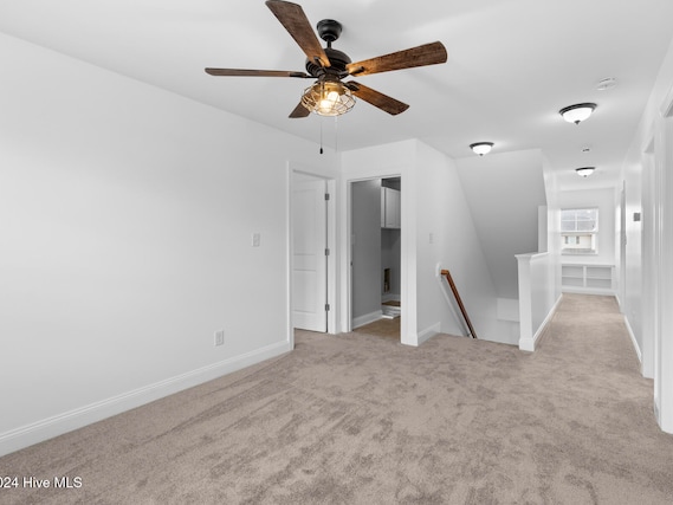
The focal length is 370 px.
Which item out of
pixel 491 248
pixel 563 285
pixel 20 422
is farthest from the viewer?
pixel 563 285

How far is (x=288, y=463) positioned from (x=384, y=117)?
9.68 feet

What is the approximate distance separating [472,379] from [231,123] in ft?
10.5

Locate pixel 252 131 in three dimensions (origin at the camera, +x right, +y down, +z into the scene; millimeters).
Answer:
(-824, -1195, 3700)

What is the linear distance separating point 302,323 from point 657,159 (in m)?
4.12

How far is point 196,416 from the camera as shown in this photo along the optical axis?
267 centimetres

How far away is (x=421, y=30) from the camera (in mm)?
2111

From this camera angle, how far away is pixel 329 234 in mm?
4795

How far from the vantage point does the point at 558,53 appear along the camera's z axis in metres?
2.35

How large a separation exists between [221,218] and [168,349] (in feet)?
3.94

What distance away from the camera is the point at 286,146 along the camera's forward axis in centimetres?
408

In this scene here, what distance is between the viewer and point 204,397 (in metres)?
2.98

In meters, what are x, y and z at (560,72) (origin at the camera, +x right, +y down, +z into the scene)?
(1.63, -1.31, 2.62)

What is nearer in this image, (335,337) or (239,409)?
(239,409)

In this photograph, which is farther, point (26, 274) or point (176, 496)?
point (26, 274)

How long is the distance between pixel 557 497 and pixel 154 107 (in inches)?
142

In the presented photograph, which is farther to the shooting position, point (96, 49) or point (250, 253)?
point (250, 253)

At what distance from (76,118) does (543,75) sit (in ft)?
10.8

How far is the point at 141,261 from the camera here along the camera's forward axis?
2879 mm

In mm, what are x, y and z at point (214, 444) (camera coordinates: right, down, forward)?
(-743, 1175, 2306)

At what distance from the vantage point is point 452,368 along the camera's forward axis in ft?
11.5

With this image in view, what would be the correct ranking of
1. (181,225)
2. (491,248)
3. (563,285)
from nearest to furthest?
(181,225)
(491,248)
(563,285)

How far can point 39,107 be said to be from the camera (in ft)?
7.81
